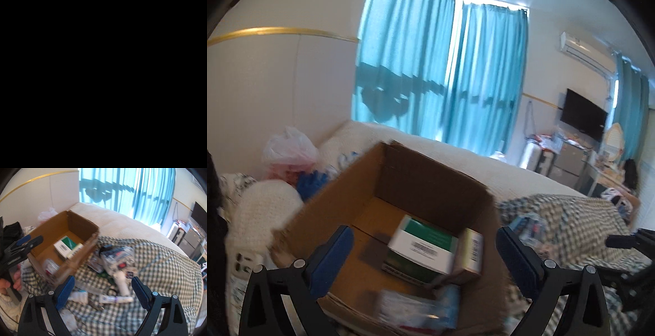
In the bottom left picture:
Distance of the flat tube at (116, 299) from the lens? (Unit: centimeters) Depth: 23.9 cm.
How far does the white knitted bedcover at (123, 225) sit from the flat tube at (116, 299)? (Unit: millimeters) Roughly 409 mm in a straight line.
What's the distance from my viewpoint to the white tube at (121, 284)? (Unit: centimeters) 26.5 cm from the camera.
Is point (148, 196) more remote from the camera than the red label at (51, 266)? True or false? True
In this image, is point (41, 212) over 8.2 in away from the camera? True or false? True
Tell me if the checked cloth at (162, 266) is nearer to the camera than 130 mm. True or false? False
